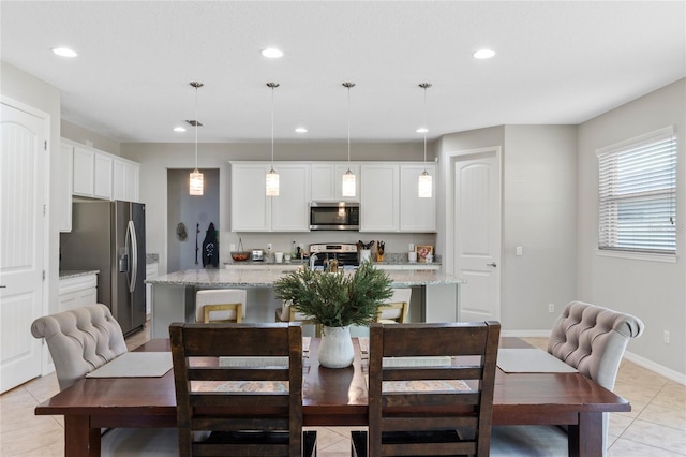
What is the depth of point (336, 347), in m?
1.79
